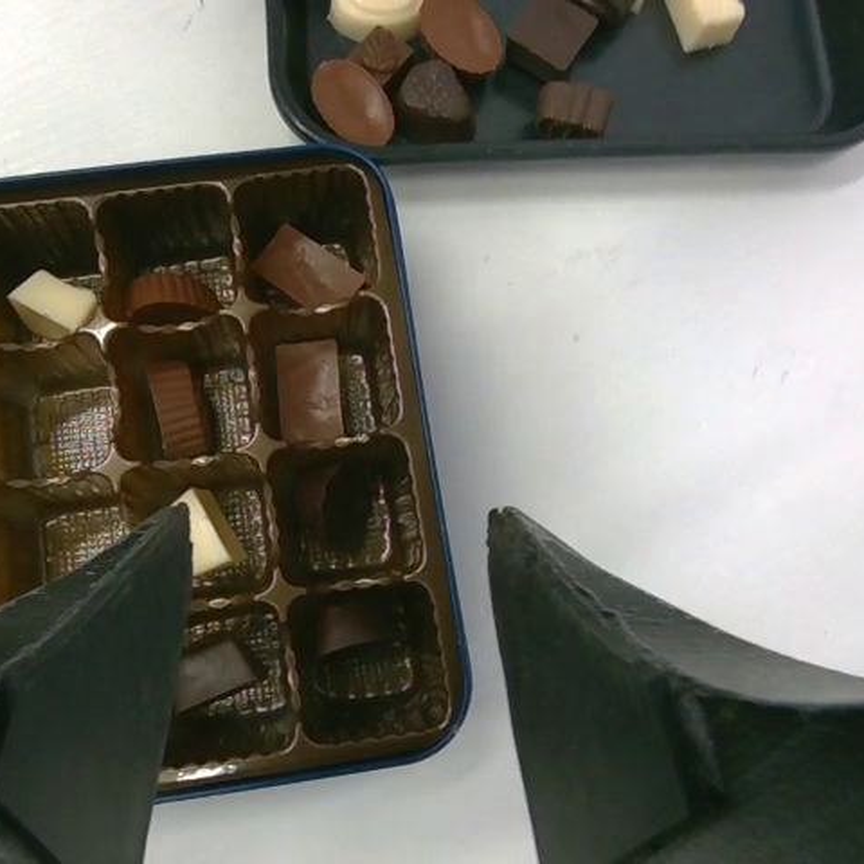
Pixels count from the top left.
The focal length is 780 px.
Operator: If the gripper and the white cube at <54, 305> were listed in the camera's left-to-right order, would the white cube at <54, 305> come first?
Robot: Yes
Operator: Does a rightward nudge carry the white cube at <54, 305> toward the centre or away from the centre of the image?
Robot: Toward the centre
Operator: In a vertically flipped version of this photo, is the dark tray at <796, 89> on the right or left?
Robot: Right
